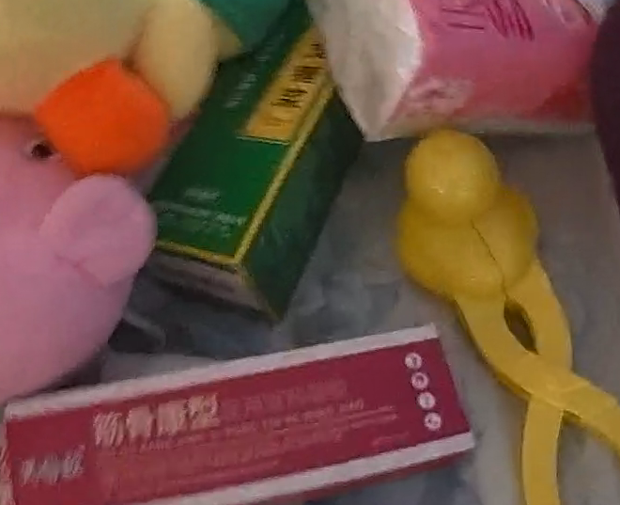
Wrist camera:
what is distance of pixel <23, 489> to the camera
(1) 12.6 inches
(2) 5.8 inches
(2)

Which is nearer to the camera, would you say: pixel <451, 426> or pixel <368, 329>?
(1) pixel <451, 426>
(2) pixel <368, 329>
(1)

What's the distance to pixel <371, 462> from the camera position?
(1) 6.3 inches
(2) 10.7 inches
(1)

